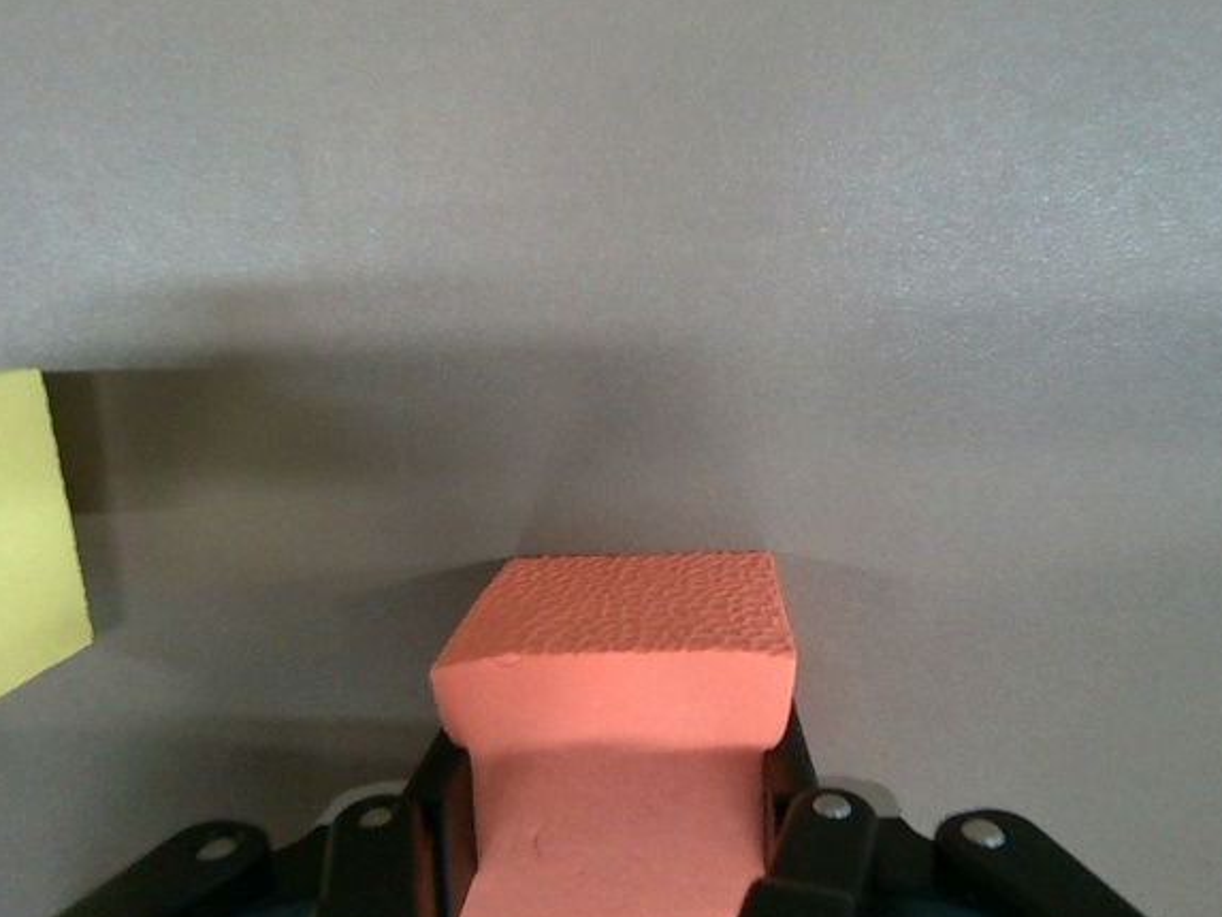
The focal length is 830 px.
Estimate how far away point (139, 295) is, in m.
0.184
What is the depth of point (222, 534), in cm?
19.1
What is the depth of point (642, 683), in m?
0.128
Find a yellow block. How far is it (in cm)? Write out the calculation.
Location: (41, 623)
Opposite edges: (41, 378), (41, 670)
Apparent size = 670 - 378 = 292 px
Physical size ≈ 6.4 cm
Distance = focal length × physical size / apparent size = 830 × 6.4 / 292 = 18.2 cm
